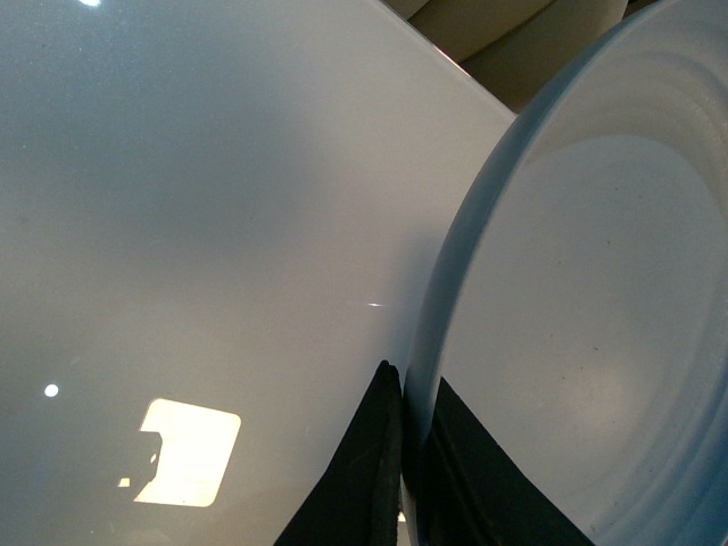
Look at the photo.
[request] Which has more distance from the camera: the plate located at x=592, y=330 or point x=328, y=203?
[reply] Point x=328, y=203
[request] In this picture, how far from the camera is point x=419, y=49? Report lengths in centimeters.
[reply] About 50.6 cm
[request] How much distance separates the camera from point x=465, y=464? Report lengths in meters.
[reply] About 0.072 m
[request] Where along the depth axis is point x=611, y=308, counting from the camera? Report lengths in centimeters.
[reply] About 14.4 cm
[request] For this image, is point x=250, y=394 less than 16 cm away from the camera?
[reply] No
